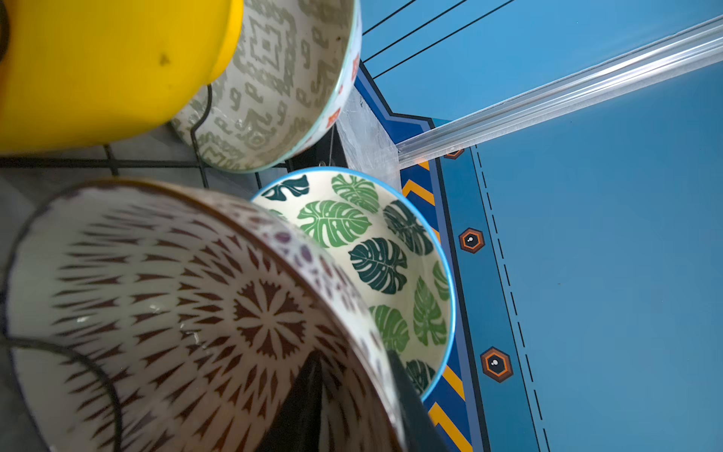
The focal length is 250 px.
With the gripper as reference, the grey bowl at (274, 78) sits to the left.
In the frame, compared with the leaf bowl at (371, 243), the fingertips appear lower.
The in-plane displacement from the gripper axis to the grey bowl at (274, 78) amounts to 0.052 m left and 0.092 m up.
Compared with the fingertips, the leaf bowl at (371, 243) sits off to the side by 0.010 m right.
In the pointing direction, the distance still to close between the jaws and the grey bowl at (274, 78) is 0.119 m.
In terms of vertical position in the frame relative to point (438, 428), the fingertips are further up.
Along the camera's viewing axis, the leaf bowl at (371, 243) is 0.160 m out.
